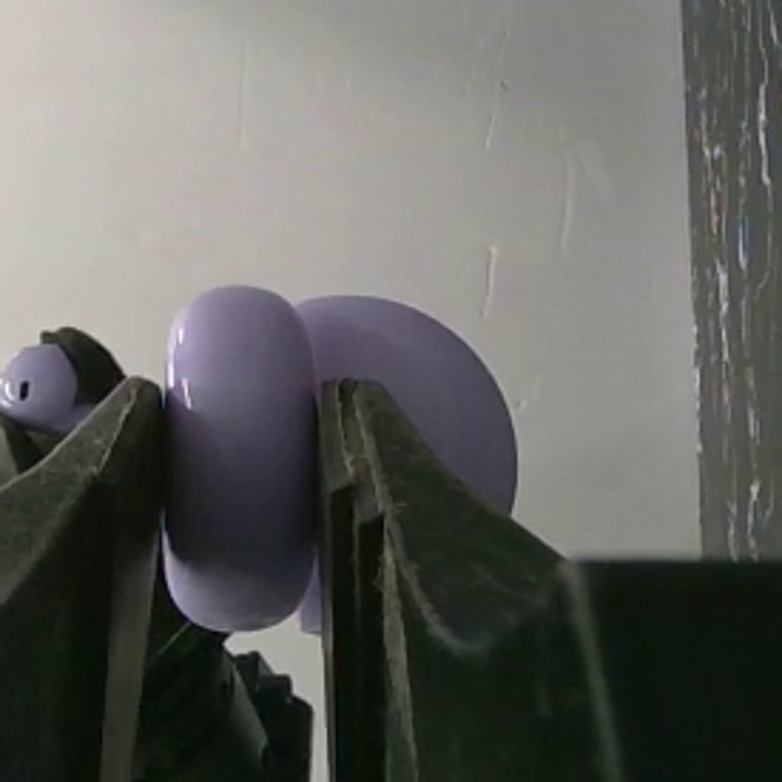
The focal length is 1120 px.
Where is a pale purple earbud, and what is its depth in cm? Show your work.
Position in the image: (35, 391)
Endpoints: (24, 352), (50, 430)
Size in pixels = sqrt((50 - 24)^2 + (430 - 352)^2) = 82 px
Physical size: about 1.6 cm
Distance from the camera = focal length * physical size / size in pixels = 1120 * 1.6 / 82 = 21.9 cm
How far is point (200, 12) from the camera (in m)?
0.862
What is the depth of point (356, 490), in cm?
10.3
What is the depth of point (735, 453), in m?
0.688
